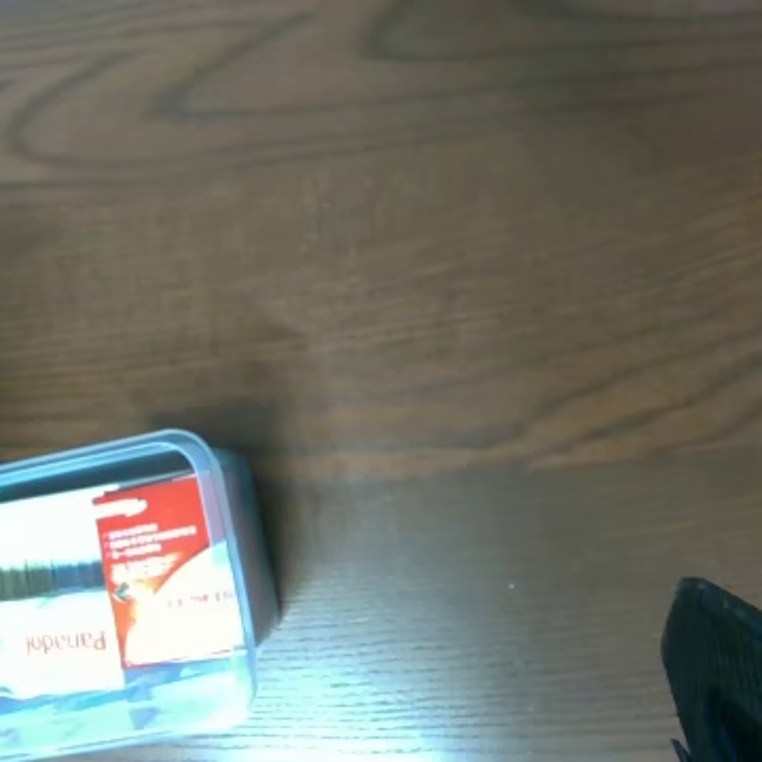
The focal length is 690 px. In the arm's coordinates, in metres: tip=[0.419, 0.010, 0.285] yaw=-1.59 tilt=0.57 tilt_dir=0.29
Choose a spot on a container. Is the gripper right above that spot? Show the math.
Container: at (106, 538)
Spot straight below the gripper: (425, 498)
Gap right in the picture ≈ -0.156 m
Gap up in the picture ≈ -0.020 m
Picture right, in the arm's axes = (cos(yaw), sin(yaw)) = (cos(-1.59), sin(-1.59)) = (-0.019, -1.000)
Picture up, in the arm's axes = (-sin(yaw), cos(yaw)) = (1.000, -0.019)
Move = gap right * picture right + gap up * picture up = -0.156 * (-0.019, -1.000) + (-0.020) * (1.000, -0.019) = (-0.017, 0.156) m
New position = tip + move = (0.419, 0.010) + (-0.017, 0.156) = (0.402, 0.166) m
Length of the move = sqrt((-0.017)^2 + 0.156^2) = 0.157 m
Lined up (within 0.02 m)? 0.157 >= 0.02, so no
